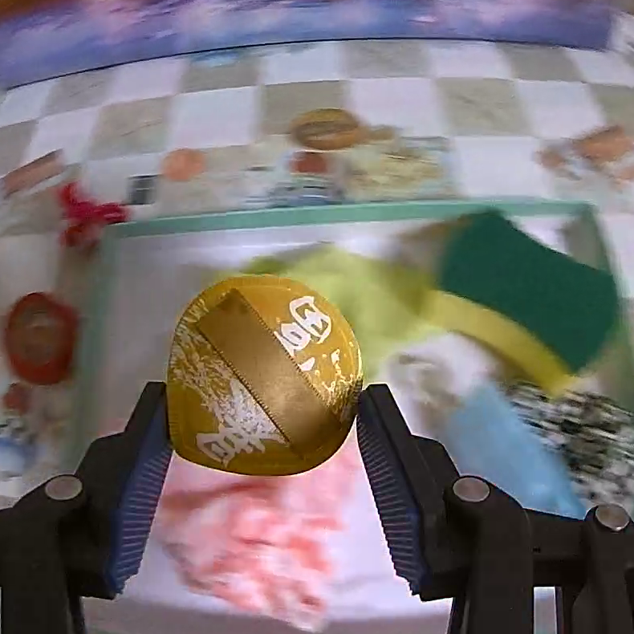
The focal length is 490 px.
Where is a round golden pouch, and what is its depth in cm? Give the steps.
Position in the image: (264, 389)
Edge pixels: (247, 475), (282, 277)
Size in the image = sqrt((282 - 247)**2 + (475 - 277)**2) = 201 px
Real size ~ 4.9 cm
Depth = focal length * real size / size in the image = 490 * 4.9 / 201 = 11.9 cm
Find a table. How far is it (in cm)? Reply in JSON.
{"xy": [477, 100], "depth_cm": 32.3}
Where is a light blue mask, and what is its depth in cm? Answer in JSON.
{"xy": [509, 445], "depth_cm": 17.9}
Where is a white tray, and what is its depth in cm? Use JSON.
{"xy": [123, 277], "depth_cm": 29.5}
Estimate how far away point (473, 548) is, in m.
0.062
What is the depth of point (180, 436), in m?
0.112
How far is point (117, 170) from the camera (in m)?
0.347
